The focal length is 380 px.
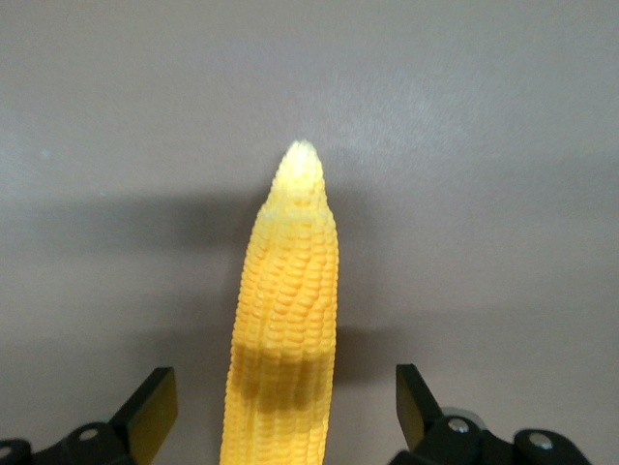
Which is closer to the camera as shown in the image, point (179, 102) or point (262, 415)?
point (262, 415)

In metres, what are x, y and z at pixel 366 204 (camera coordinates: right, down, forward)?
(0.027, -0.014, 0.185)

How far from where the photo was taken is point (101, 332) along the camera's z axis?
19.5cm

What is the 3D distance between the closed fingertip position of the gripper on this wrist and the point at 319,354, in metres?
0.019

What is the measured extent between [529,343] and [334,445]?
11.8cm

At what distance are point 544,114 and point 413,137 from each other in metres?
0.063

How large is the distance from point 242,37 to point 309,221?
94 mm

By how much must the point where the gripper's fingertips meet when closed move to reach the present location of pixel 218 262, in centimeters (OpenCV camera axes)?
(-3.7, -4.6, 2.5)

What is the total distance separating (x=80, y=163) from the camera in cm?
18.2

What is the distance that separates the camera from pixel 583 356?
19.5 cm

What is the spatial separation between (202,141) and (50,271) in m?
0.104

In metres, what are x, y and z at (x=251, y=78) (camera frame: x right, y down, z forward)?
(-0.028, -0.073, 0.176)

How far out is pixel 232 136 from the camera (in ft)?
0.591

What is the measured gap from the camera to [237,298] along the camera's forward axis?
7.57 inches

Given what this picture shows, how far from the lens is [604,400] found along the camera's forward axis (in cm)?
19.9

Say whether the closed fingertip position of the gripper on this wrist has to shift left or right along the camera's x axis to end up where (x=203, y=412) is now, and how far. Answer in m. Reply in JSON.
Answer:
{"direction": "left", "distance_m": 0.048}

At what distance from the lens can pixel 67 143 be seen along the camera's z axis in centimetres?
18.1

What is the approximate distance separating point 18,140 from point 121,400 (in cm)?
14.3

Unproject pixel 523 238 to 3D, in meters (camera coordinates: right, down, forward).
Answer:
(0.106, 0.002, 0.187)

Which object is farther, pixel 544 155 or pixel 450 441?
pixel 544 155

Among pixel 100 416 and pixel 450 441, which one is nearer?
pixel 450 441

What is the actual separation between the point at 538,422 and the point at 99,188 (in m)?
0.261

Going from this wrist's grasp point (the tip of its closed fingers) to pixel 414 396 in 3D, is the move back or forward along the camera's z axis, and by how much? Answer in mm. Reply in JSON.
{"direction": "back", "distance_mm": 42}

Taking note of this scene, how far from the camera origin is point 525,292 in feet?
0.625

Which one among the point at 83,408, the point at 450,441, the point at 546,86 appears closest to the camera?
the point at 450,441

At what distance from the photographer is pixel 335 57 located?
0.573ft

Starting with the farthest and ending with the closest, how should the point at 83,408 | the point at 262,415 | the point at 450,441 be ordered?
the point at 83,408 > the point at 262,415 > the point at 450,441
